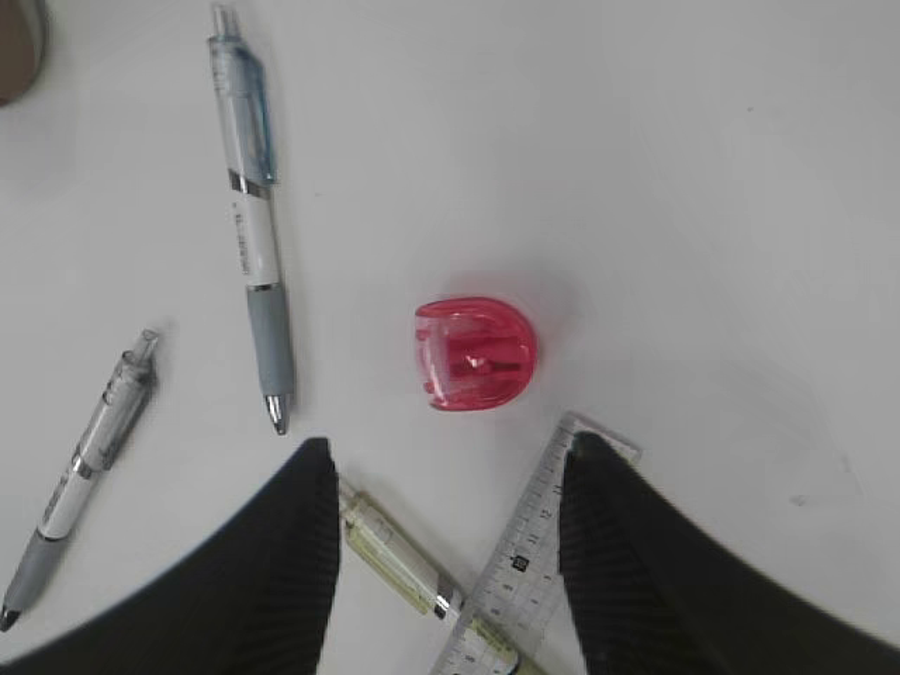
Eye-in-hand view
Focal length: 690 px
- alignment offset from the gripper's centerline to the ruler at column 511, row 605: 1.0in right, 5.2in down
- hand lateral shift for the red pencil sharpener at column 476, row 343: 0.5in right
- the ruler at column 511, row 605 depth (from camera): 10.1in
- distance camera to the red pencil sharpener at column 476, row 343: 8.9in
